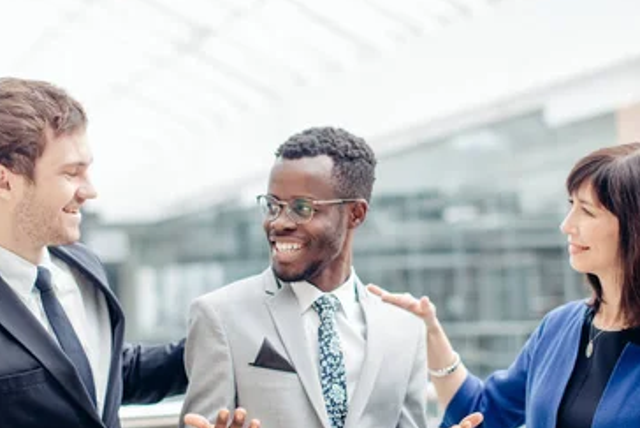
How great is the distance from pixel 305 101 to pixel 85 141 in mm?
15242

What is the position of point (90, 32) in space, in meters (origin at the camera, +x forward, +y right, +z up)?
(19.44, -4.13, 3.25)

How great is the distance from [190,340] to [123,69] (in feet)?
62.1

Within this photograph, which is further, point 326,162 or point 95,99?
point 95,99

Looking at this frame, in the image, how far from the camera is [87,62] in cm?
2086

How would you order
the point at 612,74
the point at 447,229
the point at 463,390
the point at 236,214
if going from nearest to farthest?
the point at 463,390, the point at 612,74, the point at 447,229, the point at 236,214

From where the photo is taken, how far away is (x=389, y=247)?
16.5 meters

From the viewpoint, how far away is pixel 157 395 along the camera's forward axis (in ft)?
8.59

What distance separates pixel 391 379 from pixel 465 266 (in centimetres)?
1283

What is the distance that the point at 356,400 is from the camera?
224 centimetres

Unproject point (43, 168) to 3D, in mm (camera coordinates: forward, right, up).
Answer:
(2122, -547, 90)

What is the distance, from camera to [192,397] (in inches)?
87.4

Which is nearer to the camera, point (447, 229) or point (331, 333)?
point (331, 333)

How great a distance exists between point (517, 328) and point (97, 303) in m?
12.0

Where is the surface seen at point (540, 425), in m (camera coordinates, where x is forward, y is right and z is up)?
(2.25, 0.47, -0.45)

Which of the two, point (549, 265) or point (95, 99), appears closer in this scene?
point (549, 265)

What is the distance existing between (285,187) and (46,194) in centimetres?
49

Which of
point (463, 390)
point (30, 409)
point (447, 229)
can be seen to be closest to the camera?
point (30, 409)

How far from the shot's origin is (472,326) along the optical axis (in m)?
14.5

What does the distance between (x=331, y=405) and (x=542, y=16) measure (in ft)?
33.6

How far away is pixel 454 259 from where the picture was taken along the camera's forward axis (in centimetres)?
1522

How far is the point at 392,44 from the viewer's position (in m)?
15.1

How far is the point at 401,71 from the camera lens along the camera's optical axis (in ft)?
48.1
